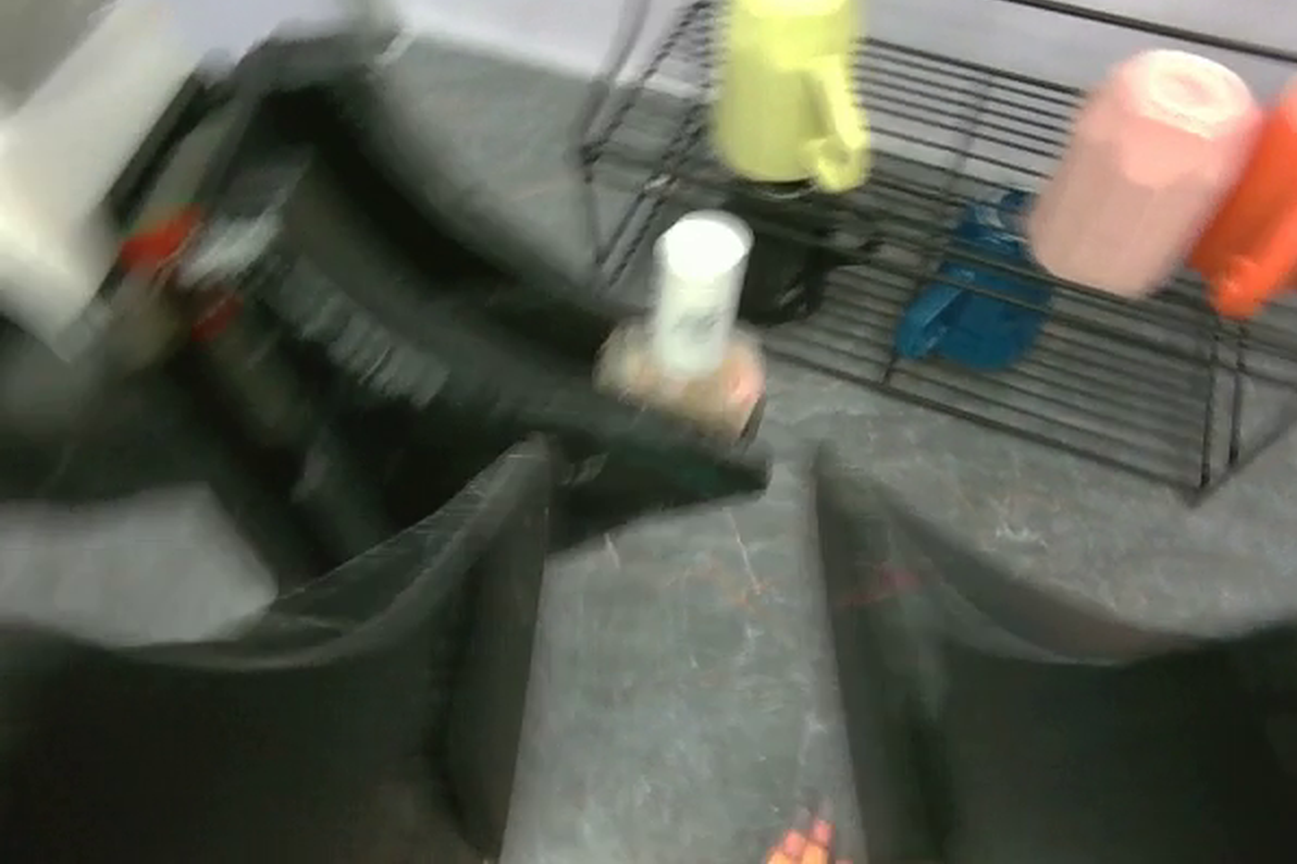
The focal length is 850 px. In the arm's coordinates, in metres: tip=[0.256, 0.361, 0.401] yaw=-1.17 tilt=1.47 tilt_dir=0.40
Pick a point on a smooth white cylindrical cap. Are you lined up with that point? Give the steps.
Smooth white cylindrical cap: at (703, 253)
Spot straight below the gripper: (710, 779)
Offset right in the image ≈ 0.004 m
Offset up in the image ≈ 0.036 m
Image right, in the arm's axes = (cos(yaw), sin(yaw)) = (cos(-1.17), sin(-1.17)) = (0.390, -0.921)
Image up, in the arm's axes = (-sin(yaw), cos(yaw)) = (0.921, 0.390)
Move = offset right × image right + offset up × image up = 0.004 × (0.390, -0.921) + 0.036 × (0.921, 0.390) = (0.035, 0.010) m
Target = tip + move = (0.256, 0.361) + (0.035, 0.010) = (0.291, 0.371) m
Length of the move = √(0.035² + 0.010²) = 0.036 m
Lined up (within 0.02 m)? 0.036 ≥ 0.02, so no
